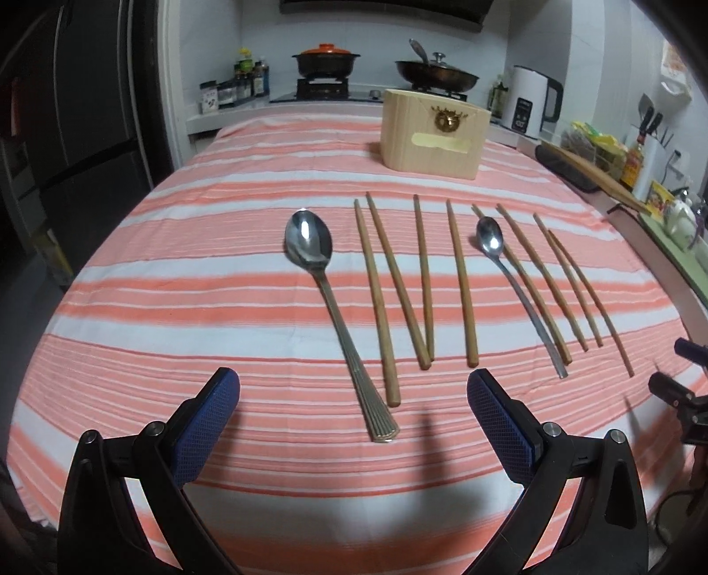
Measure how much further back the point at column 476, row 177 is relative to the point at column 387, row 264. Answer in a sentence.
From the camera, the point at column 476, row 177 is more distant than the point at column 387, row 264 by 0.178m.
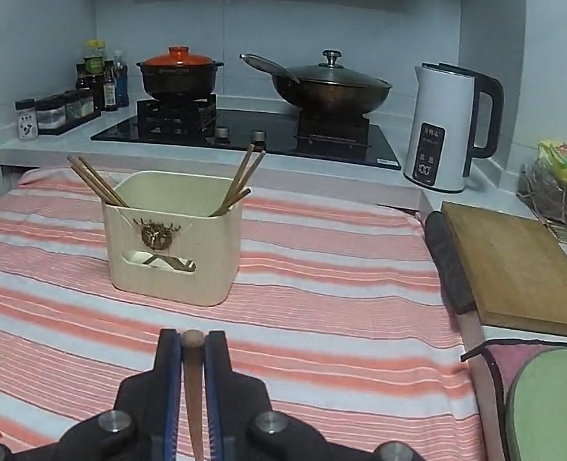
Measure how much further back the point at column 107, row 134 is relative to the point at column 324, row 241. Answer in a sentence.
From the camera, the point at column 107, row 134 is more distant than the point at column 324, row 241 by 0.261m.
